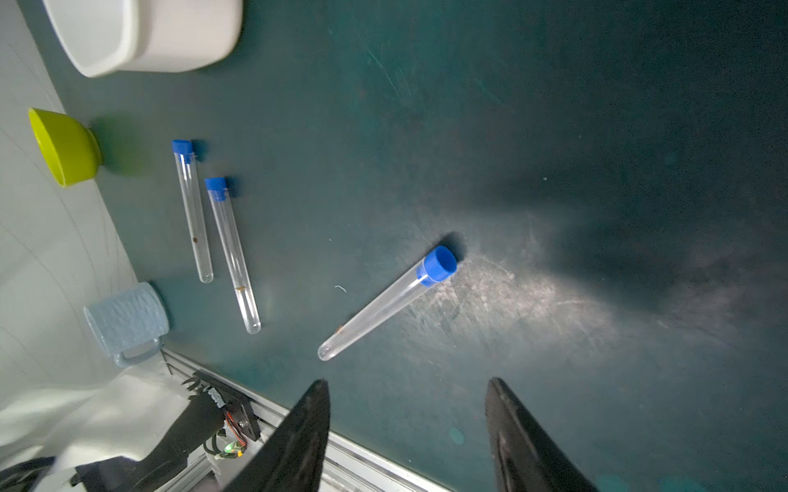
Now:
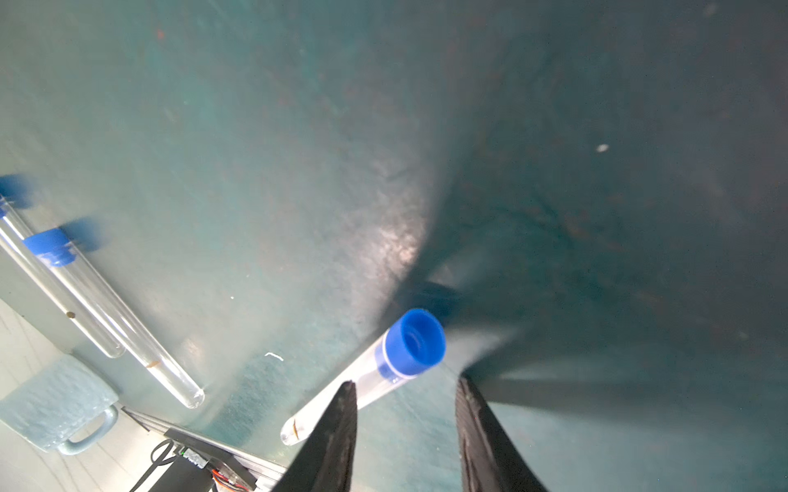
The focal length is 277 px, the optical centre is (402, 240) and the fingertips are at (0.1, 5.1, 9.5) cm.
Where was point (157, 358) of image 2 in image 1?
[243, 285]
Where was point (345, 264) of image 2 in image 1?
[415, 222]
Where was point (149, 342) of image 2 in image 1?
[242, 272]
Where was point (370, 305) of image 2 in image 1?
[422, 250]
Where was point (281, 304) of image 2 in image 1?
[362, 248]
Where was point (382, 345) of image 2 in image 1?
[422, 265]
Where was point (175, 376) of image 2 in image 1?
[248, 304]
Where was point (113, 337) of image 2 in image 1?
[222, 260]
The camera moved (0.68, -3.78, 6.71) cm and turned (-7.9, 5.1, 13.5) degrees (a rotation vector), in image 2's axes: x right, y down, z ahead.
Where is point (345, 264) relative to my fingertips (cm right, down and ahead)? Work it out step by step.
In image 1: (415, 222)
Lens distortion: small
With the camera's turn undone = (415, 222) rotated by (7.9, -5.1, -13.5) degrees = (381, 184)
Disparity in y = 184 − 264 = -80 px
Pixels from centre = 184 − 240 = -56 px
Depth = (focal length × move down − pixels from centre × move ahead) / disparity = (277 × (-3.78) − (-56) × 6.71) / (-80) = (-1047.06 − (-375.76)) / (-80) = -671.3 / (-80) = 8.4 cm
Right of the camera = (x − centre x) × depth / focal length = (345 − 402) × 8.4 / 277 = -1.7 cm
Down from the camera = (y − centre y) × depth / focal length = (264 − 240) × 8.4 / 277 = 0.7 cm
From the fingertips = (right, down, depth) − fingertips = (-1.7, 0.7, 8.4) − (0.1, 5.1, 9.5) = (-1.8, -4.4, -1.1) cm
Between the fingers? no
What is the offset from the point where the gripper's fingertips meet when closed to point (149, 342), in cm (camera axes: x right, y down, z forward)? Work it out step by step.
In image 1: (242, 272)
Lens distortion: small
With the camera's turn undone = (242, 272) rotated by (7.9, -5.1, -13.5) degrees = (219, 276)
Disparity in x = 219 − 149 = 70 px
Pixels from centre = 219 − 402 = -183 px
Depth = (focal length × move right − pixels from centre × move ahead) / disparity = (277 × 0.68 − (-183) × 6.71) / 70 = (188.36 − (-1227.93)) / 70 = 1416.29 / 70 = 20.2 cm
Right of the camera ≈ -18.6 cm
Down from the camera ≈ 7.1 cm
From the fingertips = (right, down, depth) − fingertips = (-18.6, 7.1, 20.2) − (0.1, 5.1, 9.5) = (-18.7, 2.0, 10.7) cm
Between the fingers? no
